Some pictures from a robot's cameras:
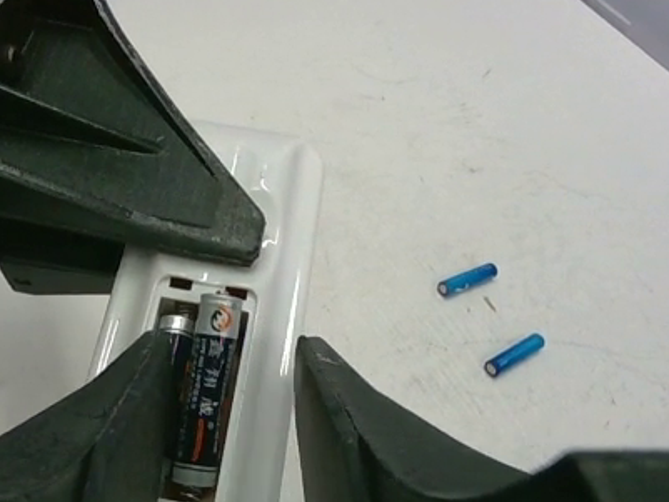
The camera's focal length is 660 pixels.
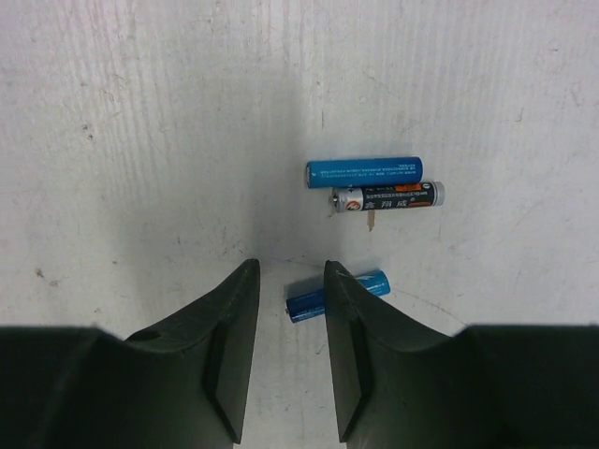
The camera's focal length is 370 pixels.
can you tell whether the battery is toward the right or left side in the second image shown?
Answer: right
